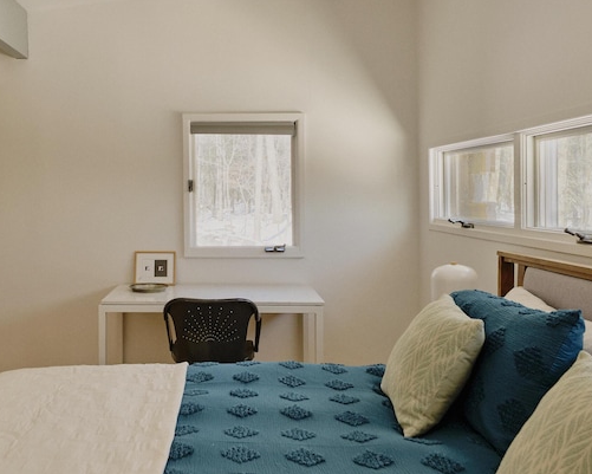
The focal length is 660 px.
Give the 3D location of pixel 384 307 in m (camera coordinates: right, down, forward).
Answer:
(0.58, 0.46, 4.25)

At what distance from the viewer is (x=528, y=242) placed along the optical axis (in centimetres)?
270

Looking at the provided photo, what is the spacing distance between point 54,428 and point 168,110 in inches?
107

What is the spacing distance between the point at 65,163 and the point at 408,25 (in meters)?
2.33

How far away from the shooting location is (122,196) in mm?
4184

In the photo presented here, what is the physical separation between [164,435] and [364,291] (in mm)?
2660

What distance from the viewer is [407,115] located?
4.22 metres

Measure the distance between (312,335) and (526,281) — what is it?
1.40 m

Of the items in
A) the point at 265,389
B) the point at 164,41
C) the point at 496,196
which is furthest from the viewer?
the point at 164,41

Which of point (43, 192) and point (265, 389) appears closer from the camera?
point (265, 389)

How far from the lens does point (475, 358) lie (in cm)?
178

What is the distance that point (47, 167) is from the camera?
418 centimetres

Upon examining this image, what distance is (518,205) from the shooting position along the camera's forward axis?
2.87 meters

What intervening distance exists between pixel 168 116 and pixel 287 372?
233cm

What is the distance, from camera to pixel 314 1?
416 cm

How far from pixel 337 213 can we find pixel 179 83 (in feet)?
4.21

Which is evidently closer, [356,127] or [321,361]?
[321,361]

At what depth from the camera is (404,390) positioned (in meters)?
1.90

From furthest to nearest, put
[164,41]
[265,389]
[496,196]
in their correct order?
1. [164,41]
2. [496,196]
3. [265,389]

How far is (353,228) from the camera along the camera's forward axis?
4.23 m

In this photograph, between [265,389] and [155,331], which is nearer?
[265,389]

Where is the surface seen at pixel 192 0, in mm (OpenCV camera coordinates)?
(-645, -1470, 4142)

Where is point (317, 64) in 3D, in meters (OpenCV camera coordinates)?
(0.14, -1.09, 4.16)
